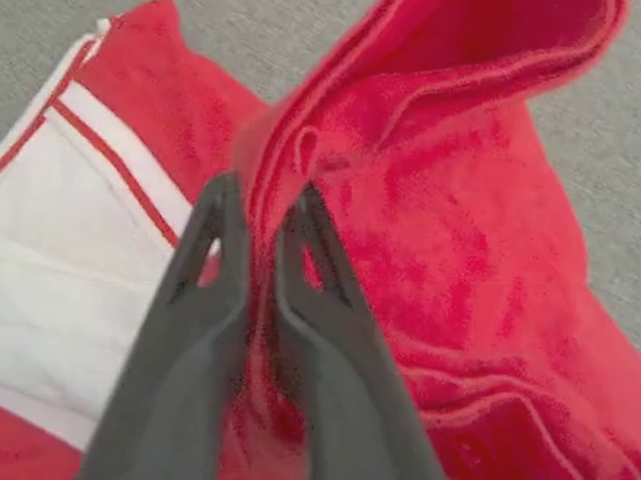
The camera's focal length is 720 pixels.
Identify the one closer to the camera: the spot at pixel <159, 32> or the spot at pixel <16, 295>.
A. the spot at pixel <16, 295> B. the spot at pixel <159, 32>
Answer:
A
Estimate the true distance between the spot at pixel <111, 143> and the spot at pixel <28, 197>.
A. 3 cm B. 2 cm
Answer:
A
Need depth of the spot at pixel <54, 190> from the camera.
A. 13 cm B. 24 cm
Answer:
B
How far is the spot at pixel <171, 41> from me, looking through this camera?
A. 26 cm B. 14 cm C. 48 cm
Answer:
A
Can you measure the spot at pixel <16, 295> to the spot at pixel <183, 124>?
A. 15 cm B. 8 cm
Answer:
B
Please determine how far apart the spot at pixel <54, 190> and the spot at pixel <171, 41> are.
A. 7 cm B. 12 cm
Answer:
A
